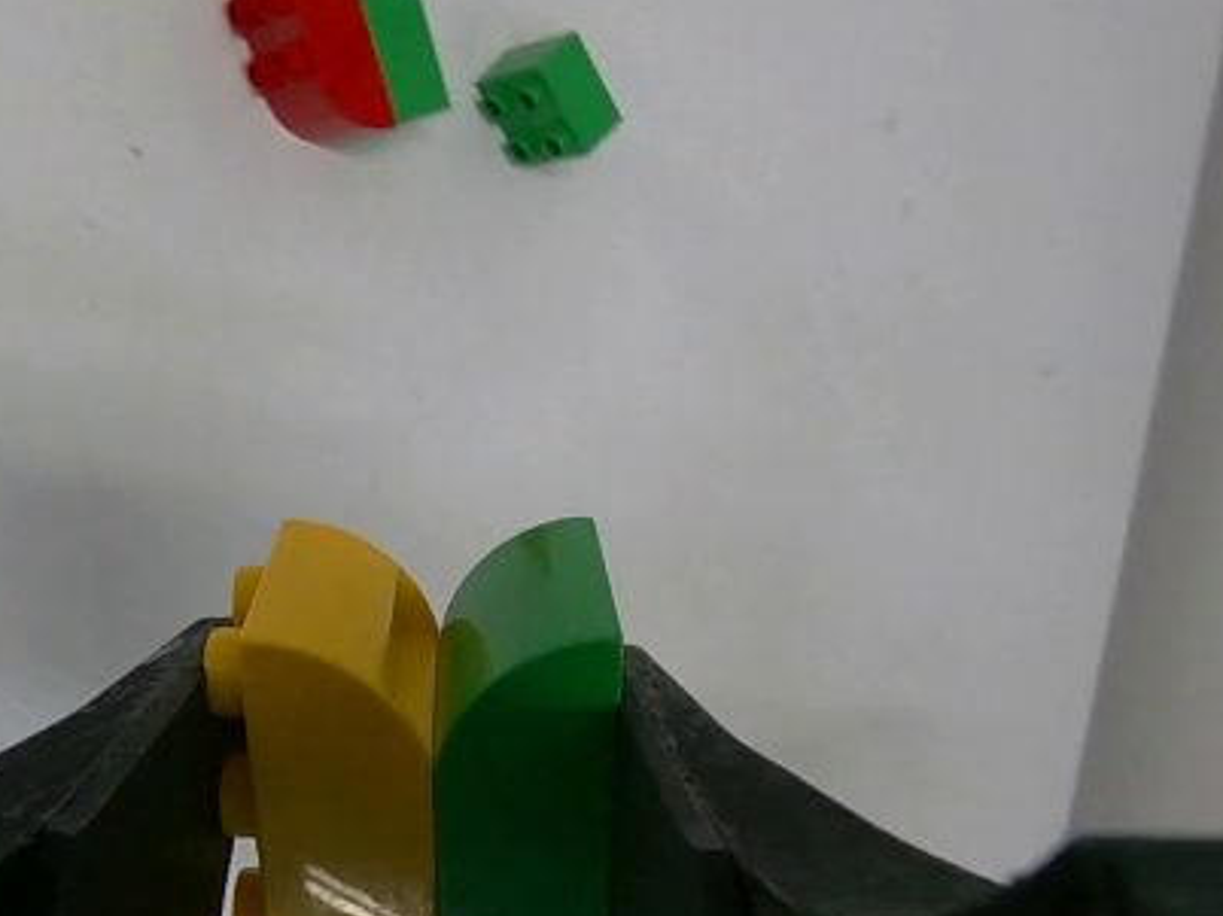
Prompt: nearer the camera? the small studded green square located at 549,101 or the yellow brick located at 330,826
Response: The small studded green square located at 549,101 and the yellow brick located at 330,826 differ in depth, and the closer of them is the yellow brick.

Prompt: Depth of the green brick located at 533,762 from the viewer? Report lengths in centimetres.
Response: The estimated depth of the green brick located at 533,762 from the camera is 12.5 cm.

Prompt: Looking at the picture, what's the actual width of the small studded green square located at 549,101? Report lengths in centimetres.
Response: The width of the small studded green square located at 549,101 is 3.5 cm.

Prompt: Compute the depth of the red curved brick located at 299,10 in camera coordinates. Report lengths in centimetres.
Response: Seen from the camera, the red curved brick located at 299,10 lies at a depth of 29.9 cm.

